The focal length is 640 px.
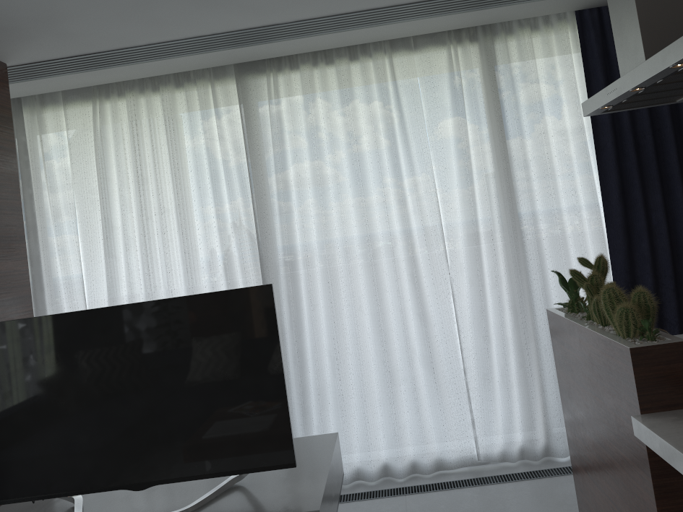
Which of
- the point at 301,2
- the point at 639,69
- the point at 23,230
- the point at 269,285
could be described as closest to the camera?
the point at 639,69

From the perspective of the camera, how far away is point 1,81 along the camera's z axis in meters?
3.16

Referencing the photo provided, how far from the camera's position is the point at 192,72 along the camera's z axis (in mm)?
3882

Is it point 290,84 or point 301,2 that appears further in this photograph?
point 290,84

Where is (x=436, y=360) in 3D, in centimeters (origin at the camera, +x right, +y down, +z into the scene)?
(55, 61, 379)

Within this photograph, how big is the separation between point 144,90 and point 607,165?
9.28 ft

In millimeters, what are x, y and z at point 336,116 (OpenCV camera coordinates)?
(-31, -848, 3827)

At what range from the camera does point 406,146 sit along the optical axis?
374cm

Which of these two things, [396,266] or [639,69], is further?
[396,266]

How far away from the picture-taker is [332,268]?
3.80 meters

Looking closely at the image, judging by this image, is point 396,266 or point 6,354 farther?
point 396,266

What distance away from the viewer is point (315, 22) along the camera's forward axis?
10.5 feet

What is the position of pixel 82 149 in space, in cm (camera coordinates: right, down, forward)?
(-160, -66, 393)

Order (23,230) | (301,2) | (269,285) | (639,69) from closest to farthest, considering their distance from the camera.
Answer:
(639,69)
(269,285)
(301,2)
(23,230)

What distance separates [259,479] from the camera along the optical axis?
2698mm

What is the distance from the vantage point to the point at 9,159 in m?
3.16

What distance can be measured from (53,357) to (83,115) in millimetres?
1912

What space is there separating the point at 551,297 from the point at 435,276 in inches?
27.4

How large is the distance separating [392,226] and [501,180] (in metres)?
0.70

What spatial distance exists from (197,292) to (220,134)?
965 mm

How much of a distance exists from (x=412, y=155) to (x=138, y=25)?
1.69m

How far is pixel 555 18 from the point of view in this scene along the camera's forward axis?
12.0ft

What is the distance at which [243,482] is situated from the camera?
8.84ft
